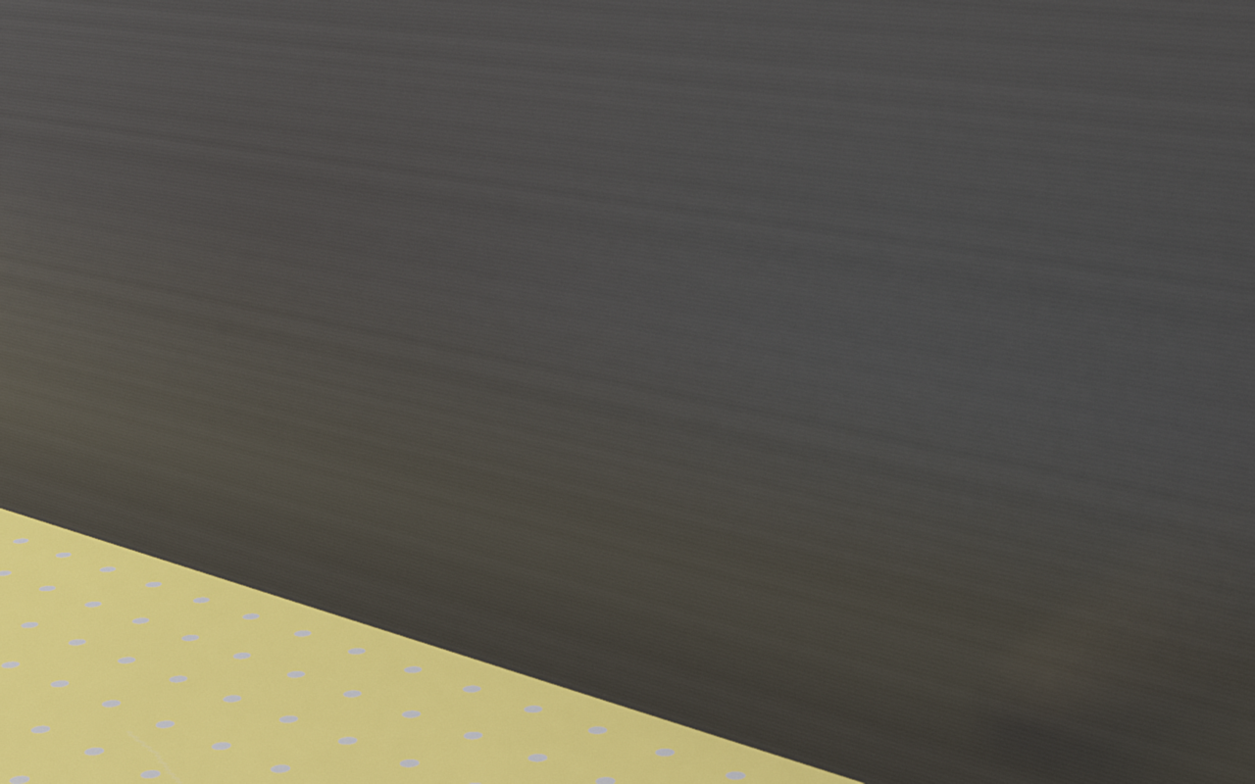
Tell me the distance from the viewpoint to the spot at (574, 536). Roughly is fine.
15 inches.
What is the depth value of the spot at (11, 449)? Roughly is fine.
18 inches.
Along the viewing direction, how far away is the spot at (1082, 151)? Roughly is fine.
Estimated at 12 inches.
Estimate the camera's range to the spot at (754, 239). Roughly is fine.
It's about 13 inches away.
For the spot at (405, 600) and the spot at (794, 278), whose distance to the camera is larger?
The spot at (405, 600) is further.
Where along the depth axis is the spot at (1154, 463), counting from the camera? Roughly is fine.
12 inches.
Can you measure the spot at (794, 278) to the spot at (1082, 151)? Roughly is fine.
2 inches
